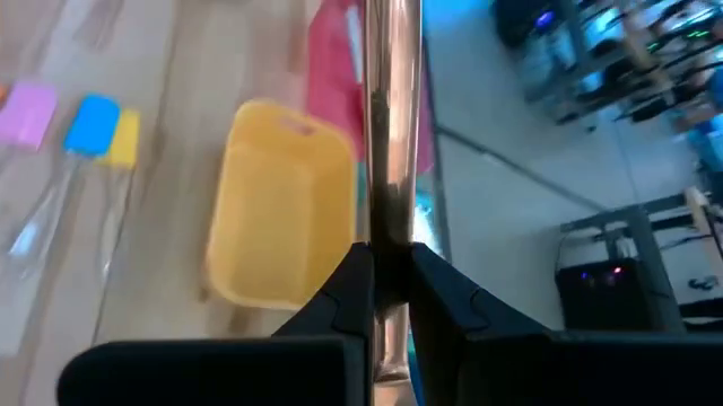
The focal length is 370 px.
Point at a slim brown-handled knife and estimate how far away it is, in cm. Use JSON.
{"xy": [390, 135], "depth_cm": 9.9}
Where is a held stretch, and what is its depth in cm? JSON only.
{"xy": [390, 241], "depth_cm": 10.2}
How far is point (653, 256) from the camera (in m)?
2.303
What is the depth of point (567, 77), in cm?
312.1
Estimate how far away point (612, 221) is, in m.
2.599
